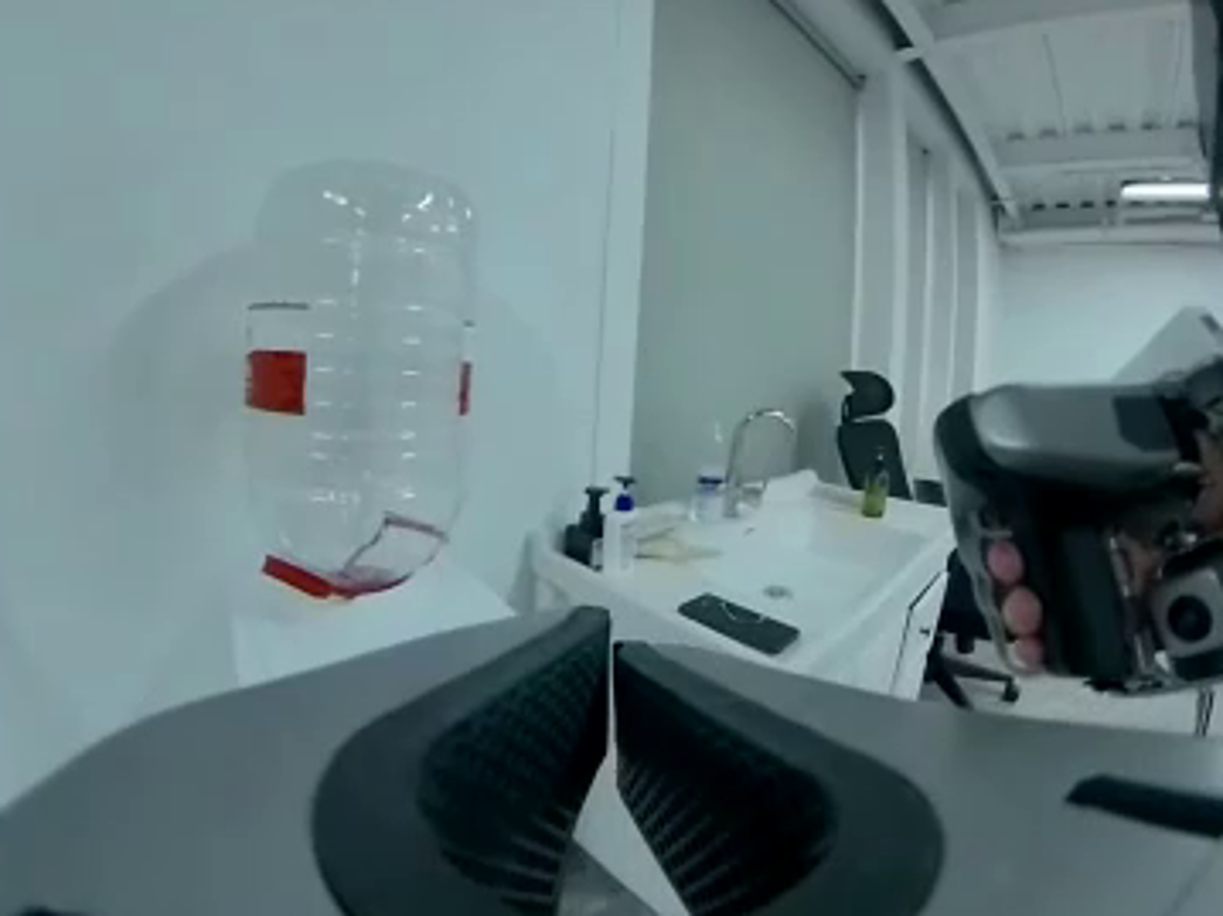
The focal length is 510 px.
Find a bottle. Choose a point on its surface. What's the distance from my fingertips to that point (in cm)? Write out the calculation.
Where the fingertips would meet: at (644, 629), depth ≈ 11.0 cm
Bottle: at (369, 253), depth ≈ 46.5 cm
Forward = object depth − fingertip depth = 46.5 − 11.0 = 35.5 cm
Right of the fingertips ≈ -24.1 cm
Down from the fingertips ≈ -18.9 cm
Distance = √(forward² + right² + down²) = √(35.5² + (-24.1)² + (-18.9)²) = 46.9 cm
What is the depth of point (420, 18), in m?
0.663
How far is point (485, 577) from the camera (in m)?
0.817
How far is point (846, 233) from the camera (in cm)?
206.7
